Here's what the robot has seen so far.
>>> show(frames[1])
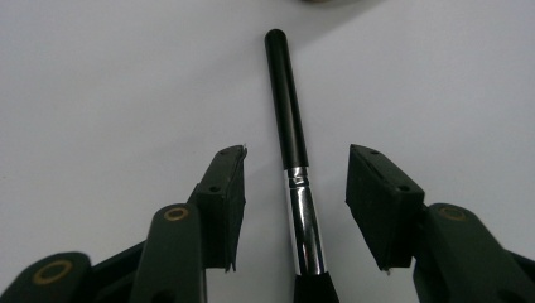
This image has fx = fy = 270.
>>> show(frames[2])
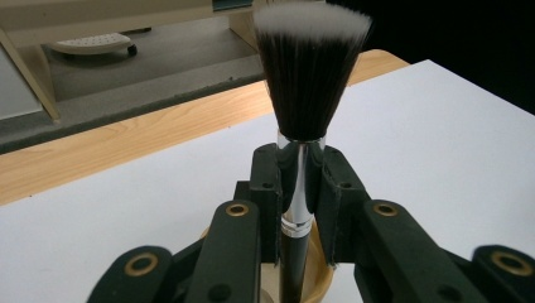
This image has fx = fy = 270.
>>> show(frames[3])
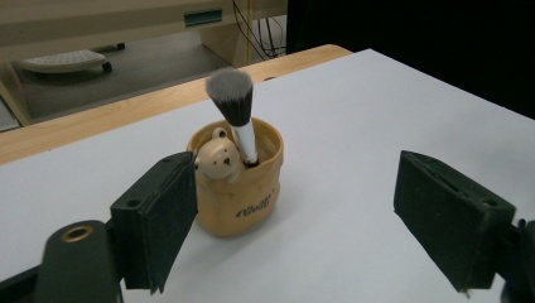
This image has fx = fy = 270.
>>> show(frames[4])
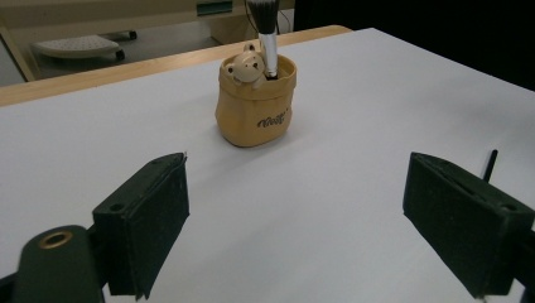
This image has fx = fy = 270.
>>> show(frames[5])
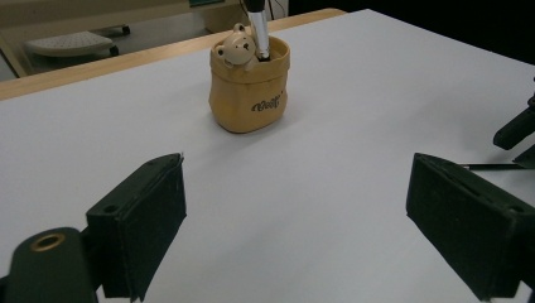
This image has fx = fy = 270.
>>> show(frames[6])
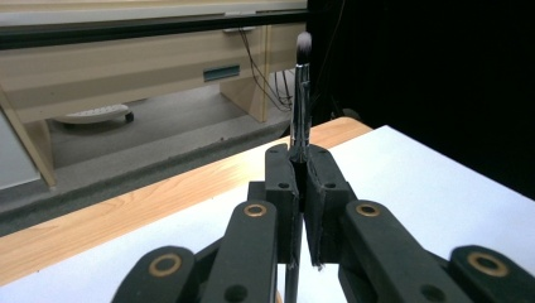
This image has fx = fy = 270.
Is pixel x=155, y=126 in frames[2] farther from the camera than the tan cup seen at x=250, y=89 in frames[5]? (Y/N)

Y.

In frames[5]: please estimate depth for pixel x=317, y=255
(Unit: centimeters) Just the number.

19.8

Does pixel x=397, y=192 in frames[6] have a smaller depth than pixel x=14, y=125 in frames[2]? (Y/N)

Y.

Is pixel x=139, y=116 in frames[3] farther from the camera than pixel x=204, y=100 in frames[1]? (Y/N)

Y.

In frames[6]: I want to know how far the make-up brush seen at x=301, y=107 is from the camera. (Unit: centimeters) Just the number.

9.0

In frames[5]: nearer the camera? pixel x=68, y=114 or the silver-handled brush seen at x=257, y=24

silver-handled brush seen at x=257, y=24

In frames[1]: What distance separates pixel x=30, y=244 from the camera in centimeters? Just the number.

13.1

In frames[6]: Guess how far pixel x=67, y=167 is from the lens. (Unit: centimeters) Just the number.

137.4

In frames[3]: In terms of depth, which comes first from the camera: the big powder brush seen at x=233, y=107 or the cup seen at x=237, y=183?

big powder brush

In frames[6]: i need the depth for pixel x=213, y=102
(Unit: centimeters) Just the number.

202.1

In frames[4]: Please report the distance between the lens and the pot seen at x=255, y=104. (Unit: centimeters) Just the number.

26.2

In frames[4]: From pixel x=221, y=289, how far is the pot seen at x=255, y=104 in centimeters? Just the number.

16.0

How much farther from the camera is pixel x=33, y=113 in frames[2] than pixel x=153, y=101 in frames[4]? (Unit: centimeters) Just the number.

88.2

